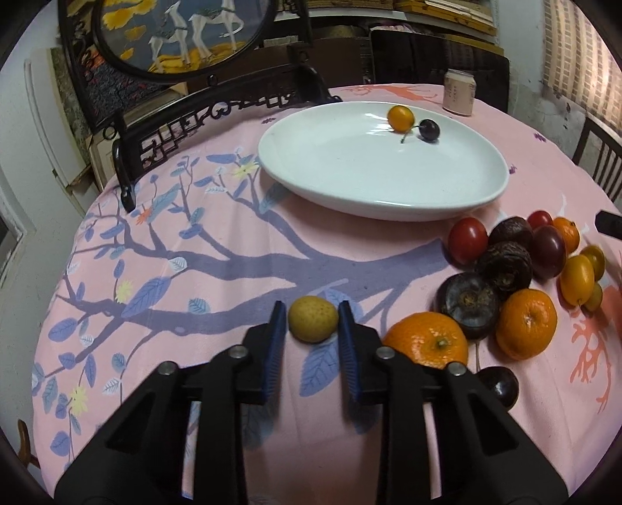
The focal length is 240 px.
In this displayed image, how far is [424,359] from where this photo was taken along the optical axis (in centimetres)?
8.2

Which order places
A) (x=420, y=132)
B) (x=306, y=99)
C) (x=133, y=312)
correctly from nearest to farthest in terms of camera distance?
1. (x=133, y=312)
2. (x=420, y=132)
3. (x=306, y=99)

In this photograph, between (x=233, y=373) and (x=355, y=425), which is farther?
(x=355, y=425)

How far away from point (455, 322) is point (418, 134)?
0.838ft

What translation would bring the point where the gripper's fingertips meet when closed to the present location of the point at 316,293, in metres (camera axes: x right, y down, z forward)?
(0.003, -0.006, 0.013)

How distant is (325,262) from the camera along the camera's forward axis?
0.518ft

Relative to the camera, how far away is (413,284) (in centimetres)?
13.9

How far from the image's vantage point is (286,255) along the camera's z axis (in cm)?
16.5

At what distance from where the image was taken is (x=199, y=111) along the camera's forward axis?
1.009ft

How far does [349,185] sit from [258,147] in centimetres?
9.2

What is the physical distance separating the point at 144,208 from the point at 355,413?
0.304 metres

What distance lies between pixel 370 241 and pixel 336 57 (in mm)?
1102

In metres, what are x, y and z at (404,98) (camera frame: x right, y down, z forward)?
(0.198, -0.313, 0.409)

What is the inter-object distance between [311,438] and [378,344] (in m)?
0.061

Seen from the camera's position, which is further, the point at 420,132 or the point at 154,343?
the point at 420,132

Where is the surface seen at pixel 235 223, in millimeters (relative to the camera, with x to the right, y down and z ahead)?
(-64, -20, 195)

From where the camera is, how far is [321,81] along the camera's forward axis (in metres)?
0.356

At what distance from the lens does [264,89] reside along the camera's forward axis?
0.346 m

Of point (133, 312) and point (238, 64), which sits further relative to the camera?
point (238, 64)

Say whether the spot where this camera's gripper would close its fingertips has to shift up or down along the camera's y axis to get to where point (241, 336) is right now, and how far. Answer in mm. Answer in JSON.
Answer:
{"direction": "down", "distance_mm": 18}

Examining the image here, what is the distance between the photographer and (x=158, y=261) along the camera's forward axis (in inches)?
7.09

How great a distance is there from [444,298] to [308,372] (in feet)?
0.268

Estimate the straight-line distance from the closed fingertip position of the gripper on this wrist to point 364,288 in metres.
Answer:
0.036

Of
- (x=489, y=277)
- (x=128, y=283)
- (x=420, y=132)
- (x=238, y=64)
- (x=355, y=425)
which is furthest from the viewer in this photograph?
(x=238, y=64)

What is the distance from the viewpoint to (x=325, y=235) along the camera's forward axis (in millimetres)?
173

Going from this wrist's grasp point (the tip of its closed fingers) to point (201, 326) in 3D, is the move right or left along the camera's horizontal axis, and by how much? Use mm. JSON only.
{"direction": "left", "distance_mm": 69}

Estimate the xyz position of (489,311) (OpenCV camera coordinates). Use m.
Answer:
(0.095, 0.035, 0.098)
